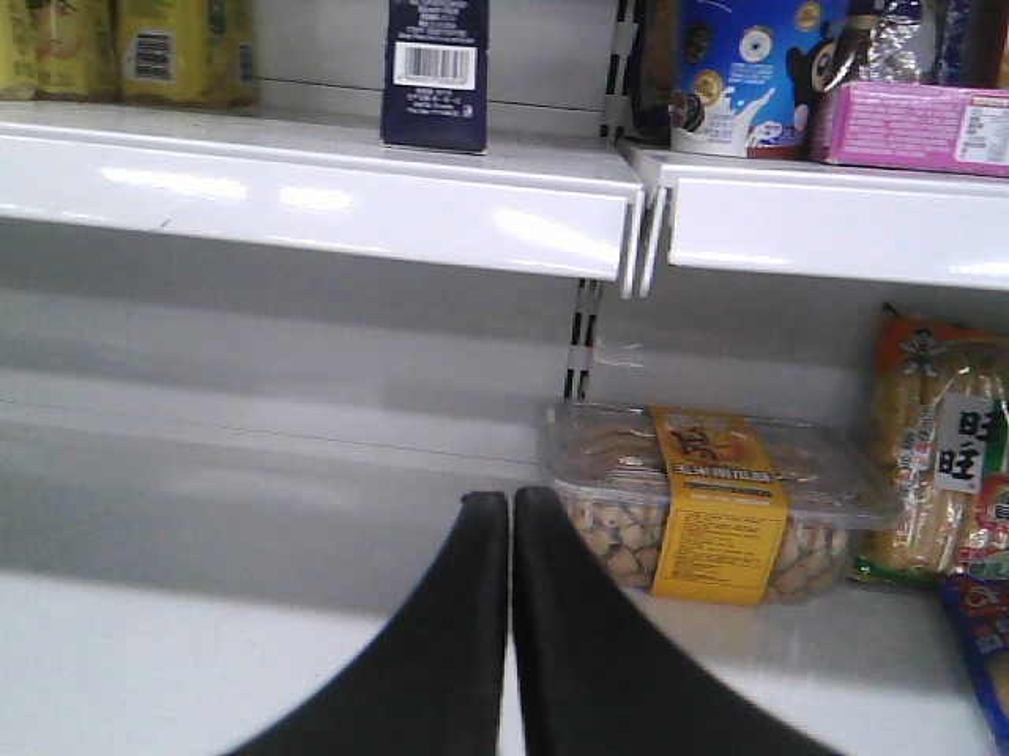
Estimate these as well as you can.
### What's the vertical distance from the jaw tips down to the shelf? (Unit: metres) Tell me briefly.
The tool tip's height over the shelf is 0.260 m.

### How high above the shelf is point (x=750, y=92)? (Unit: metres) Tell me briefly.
Measured up from the shelf, point (x=750, y=92) is at 0.332 m.

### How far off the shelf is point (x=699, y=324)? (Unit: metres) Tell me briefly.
Measured up from the shelf, point (x=699, y=324) is at 0.157 m.

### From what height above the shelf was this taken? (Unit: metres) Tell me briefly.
The camera is 0.328 m above the shelf.

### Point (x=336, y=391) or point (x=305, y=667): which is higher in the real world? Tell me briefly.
The one that's higher is point (x=336, y=391).

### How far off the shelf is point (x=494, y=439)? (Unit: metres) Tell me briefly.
Point (x=494, y=439) is 0.036 m above the shelf.

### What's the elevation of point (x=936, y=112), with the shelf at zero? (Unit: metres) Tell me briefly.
Measured up from the shelf, point (x=936, y=112) is at 0.329 m.

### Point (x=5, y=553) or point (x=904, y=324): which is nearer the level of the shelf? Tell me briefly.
Of point (x=5, y=553) and point (x=904, y=324), point (x=5, y=553) is lower.

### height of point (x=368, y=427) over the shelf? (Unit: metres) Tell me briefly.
Point (x=368, y=427) is 0.034 m above the shelf.

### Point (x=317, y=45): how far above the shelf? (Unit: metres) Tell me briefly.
Measured up from the shelf, point (x=317, y=45) is at 0.344 m.

